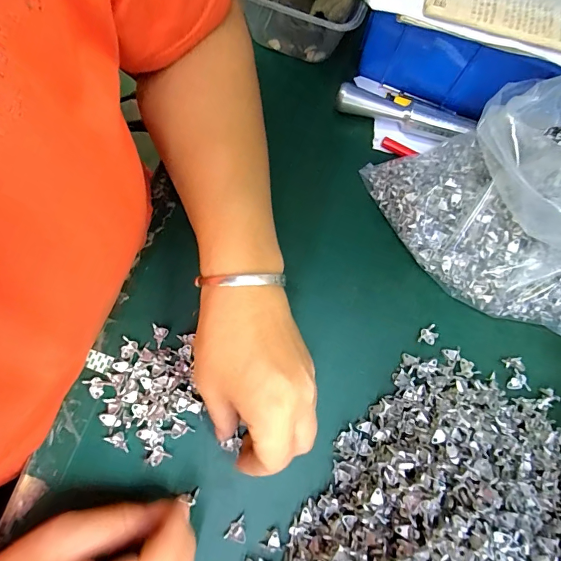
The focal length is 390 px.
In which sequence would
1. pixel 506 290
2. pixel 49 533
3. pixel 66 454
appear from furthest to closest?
pixel 506 290, pixel 66 454, pixel 49 533

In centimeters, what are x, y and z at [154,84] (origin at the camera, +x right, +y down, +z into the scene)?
(-7.8, -12.2, 24.5)

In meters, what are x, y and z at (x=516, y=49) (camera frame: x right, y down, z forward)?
(0.156, -0.152, 0.260)

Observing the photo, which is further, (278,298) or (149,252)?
(149,252)

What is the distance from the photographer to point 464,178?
1.016 ft

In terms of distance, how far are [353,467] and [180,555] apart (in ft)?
0.392

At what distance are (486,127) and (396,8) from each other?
9.8 cm

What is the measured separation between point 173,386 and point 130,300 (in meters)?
0.073

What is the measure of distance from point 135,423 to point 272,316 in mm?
131

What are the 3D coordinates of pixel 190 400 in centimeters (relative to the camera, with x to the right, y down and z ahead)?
(-6.2, 8.3, 27.3)

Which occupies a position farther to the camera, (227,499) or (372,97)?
(372,97)

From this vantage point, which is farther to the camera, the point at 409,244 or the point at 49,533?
the point at 409,244

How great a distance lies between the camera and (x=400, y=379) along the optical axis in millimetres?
288

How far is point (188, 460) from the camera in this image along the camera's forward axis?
0.273m

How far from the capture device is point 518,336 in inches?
12.26

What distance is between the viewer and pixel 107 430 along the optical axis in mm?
270

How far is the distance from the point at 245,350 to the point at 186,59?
17.4 cm

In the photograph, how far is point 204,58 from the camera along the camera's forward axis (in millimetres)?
236

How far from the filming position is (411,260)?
1.033ft

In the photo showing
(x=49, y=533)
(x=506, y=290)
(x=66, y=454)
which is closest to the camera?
(x=49, y=533)

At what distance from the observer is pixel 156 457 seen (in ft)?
0.872

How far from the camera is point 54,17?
5.56 inches

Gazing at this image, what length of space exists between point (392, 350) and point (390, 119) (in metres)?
0.192
